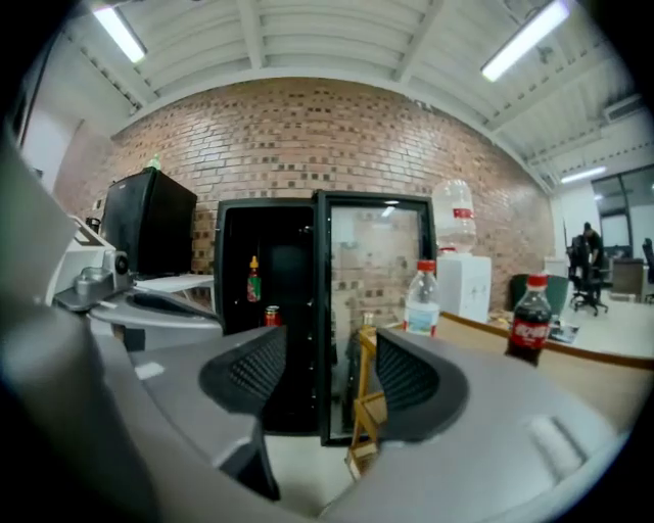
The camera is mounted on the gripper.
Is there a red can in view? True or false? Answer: True
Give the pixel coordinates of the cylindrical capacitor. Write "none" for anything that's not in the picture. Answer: none
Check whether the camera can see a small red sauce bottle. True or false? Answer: True
